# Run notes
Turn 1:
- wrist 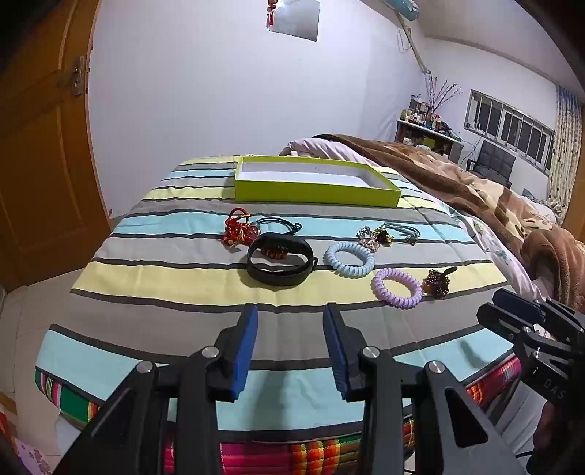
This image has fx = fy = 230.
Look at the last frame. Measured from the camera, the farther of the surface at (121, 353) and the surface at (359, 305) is the surface at (359, 305).
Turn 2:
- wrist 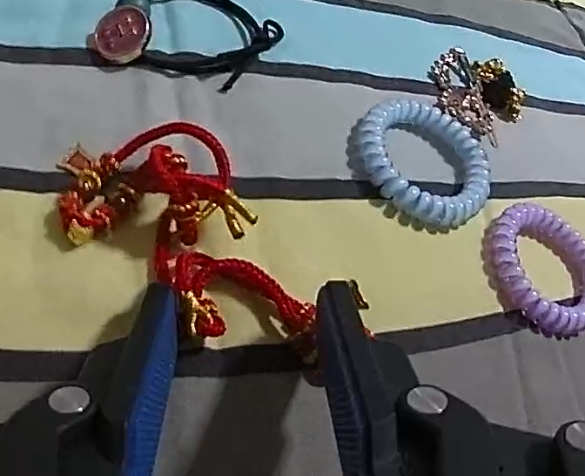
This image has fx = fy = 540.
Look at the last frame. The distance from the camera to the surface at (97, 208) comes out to thirteen centimetres.
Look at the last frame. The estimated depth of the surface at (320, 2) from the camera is twenty-two centimetres.
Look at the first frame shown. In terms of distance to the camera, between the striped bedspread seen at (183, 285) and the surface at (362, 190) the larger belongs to the surface at (362, 190).
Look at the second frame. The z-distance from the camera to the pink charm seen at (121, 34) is sixteen centimetres.
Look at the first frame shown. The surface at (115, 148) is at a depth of eighty-six centimetres.
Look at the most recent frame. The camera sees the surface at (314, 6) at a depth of twenty-two centimetres.
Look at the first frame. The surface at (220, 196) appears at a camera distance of thirty-four centimetres.
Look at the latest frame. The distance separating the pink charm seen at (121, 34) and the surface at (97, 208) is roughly seven centimetres.
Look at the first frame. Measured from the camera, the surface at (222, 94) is one hundred five centimetres away.
